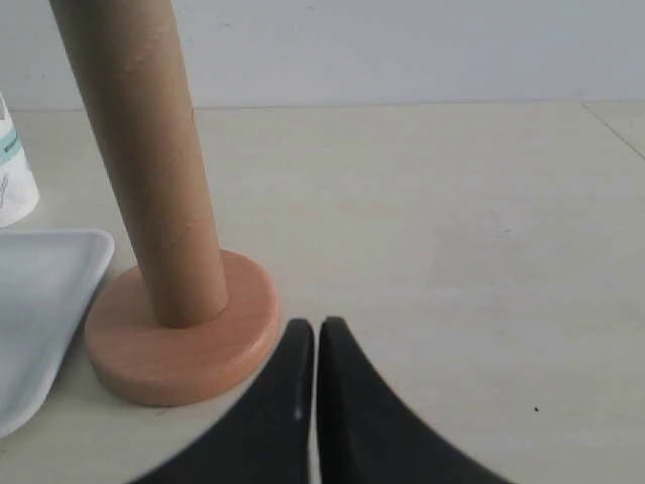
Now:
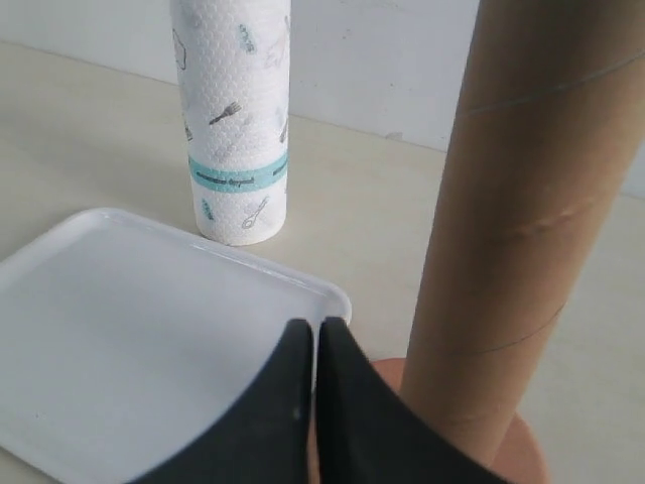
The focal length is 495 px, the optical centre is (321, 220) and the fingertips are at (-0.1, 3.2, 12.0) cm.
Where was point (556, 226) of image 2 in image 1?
[137, 69]
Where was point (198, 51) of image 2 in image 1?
out of view
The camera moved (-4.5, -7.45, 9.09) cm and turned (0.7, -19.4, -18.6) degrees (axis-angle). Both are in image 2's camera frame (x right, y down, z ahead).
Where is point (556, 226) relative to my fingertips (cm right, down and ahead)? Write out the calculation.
In image 1: (137, 69)
Lens distortion: small
Corrected for the turn = (137, 69) rotated by (-0.7, 19.4, 18.6) degrees = (363, 61)
Parallax in x = 363 - 556 = -193 px
Pixels from centre = 363 - 321 = 42 px
Depth = (focal length * move right - pixels from centre * move ahead) / parallax = (495 * (-4.5) - 42 * 9.09) / (-193) = (-2227.5 - 381.78) / (-193) = -2609.28 / (-193) = 13.5 cm
Right of the camera = (x - centre x) * depth / focal length = (556 - 321) * 13.5 / 495 = 6.4 cm
Down from the camera = (y - centre y) * depth / focal length = (226 - 220) * 13.5 / 495 = 0.2 cm
From the fingertips = (right, down, depth) - fingertips = (6.4, 0.2, 13.5) - (-0.1, 3.2, 12.0) = (6.5, -3.0, 1.5) cm
Is that point where the fingertips would close? no
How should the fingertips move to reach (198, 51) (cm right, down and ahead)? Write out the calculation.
In image 1: out of view, so can't triangulate
Depth by eye: about 32.1 cm
Right of the camera: about -7.9 cm
Down from the camera: about -10.8 cm
From the fingertips = (right, down, depth) - fingertips = (-7.9, -10.8, 32.1) - (-0.1, 3.2, 12.0) = (-7.8, -14.0, 20.1) cm
Is that point where the fingertips would close? no
